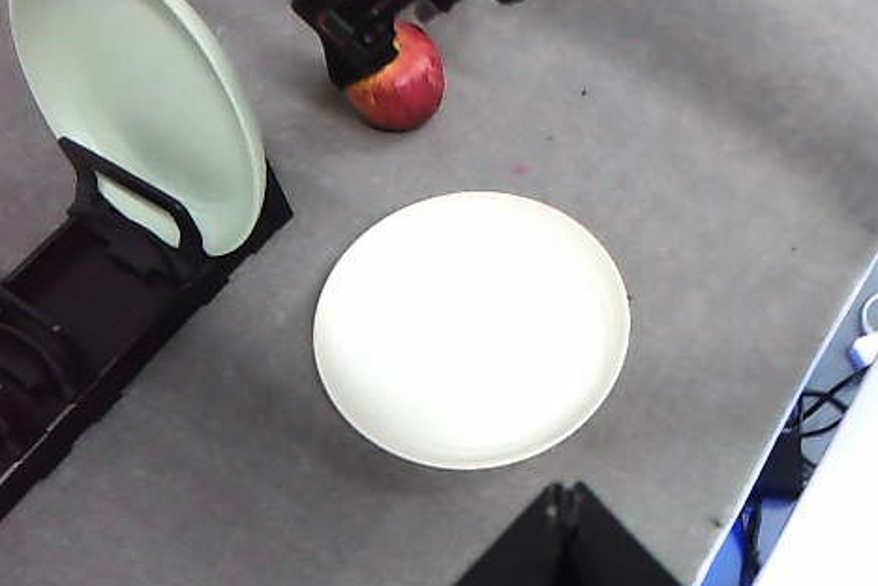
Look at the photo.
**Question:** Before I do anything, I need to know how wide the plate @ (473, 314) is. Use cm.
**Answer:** about 20.4cm

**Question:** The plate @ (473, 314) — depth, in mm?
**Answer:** about 564mm

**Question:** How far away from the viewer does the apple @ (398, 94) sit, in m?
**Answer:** about 0.597m

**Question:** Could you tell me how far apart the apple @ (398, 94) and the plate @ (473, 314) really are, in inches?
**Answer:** about 6.6in

